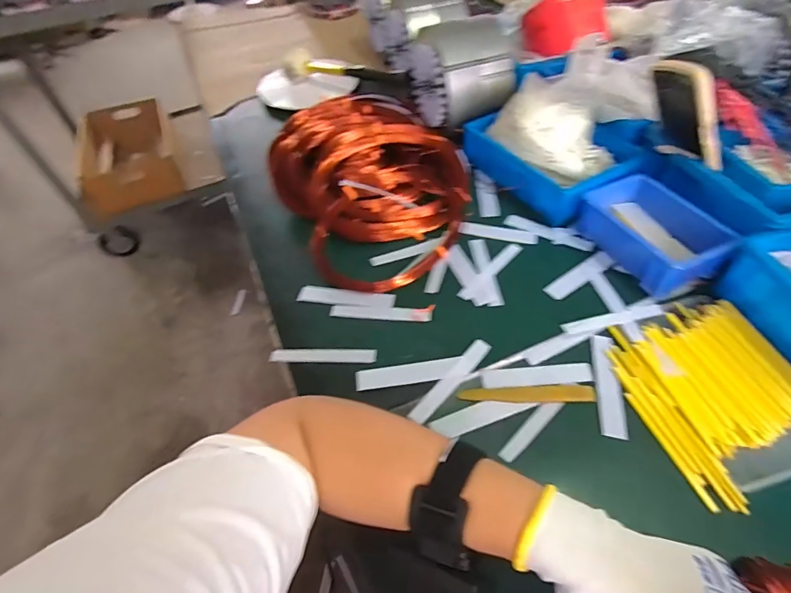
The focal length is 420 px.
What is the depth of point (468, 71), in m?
0.582
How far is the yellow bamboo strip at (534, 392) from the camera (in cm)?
41.3
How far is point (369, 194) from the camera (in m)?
0.550
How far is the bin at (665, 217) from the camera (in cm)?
49.3
